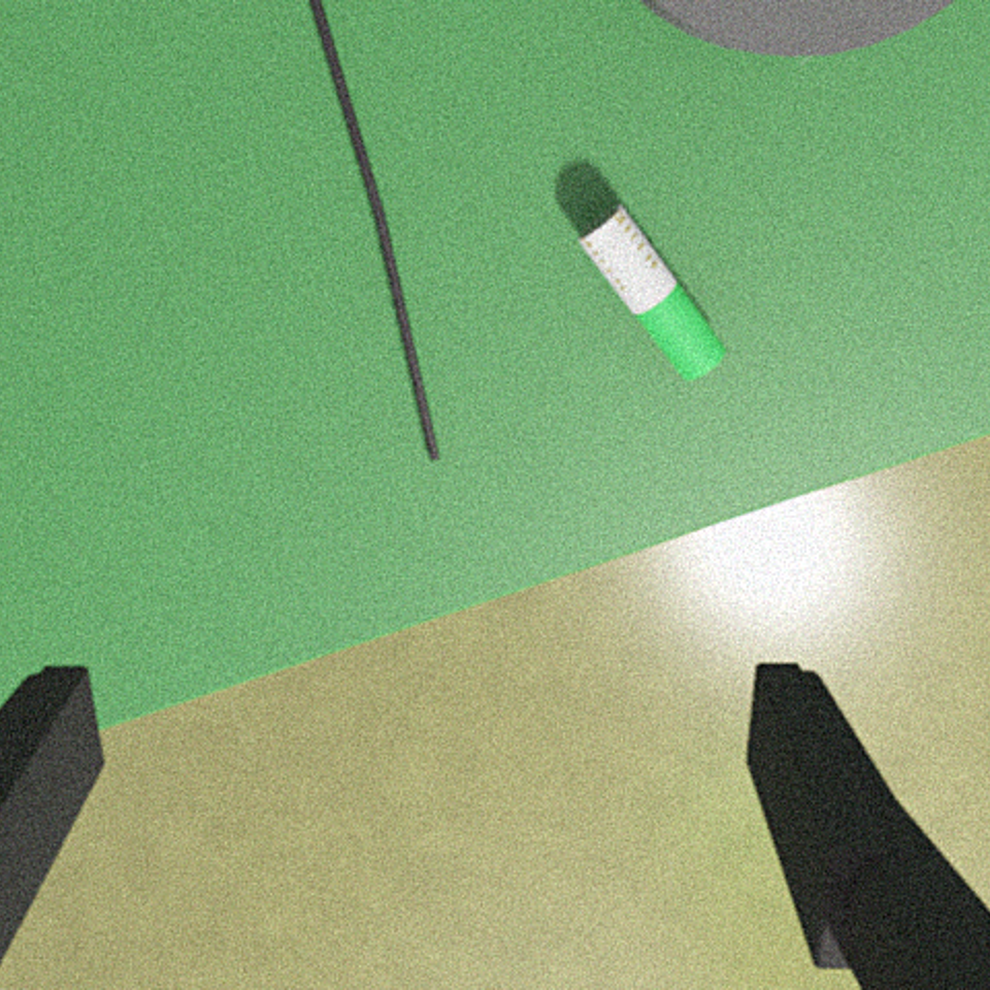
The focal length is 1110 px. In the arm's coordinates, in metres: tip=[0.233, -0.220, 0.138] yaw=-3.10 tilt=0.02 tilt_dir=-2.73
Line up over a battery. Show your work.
Battery: at (652, 293)
Where the gripper would land: (448, 352)
Offset right in the picture: about 0.054 m
Offset up in the picture: about 0.020 m
Picture right, in the arm's axes = (cos(yaw), sin(yaw)) = (cos(-3.10), sin(-3.10)) = (-0.999, -0.042)
Picture up, in the arm's axes = (-sin(yaw), cos(yaw)) = (0.042, -0.999)
Move = offset right * picture right + offset up * picture up = 0.054 * (-0.999, -0.042) + 0.020 * (0.042, -0.999) = (-0.053, -0.022) m
Goal = tip + move = (0.233, -0.220) + (-0.053, -0.022) = (0.180, -0.242) m
Distance to move = sqrt((-0.053)^2 + (-0.022)^2) = 0.057 m
Already lined up (within 0.02 m)? 0.057 >= 0.02, so no
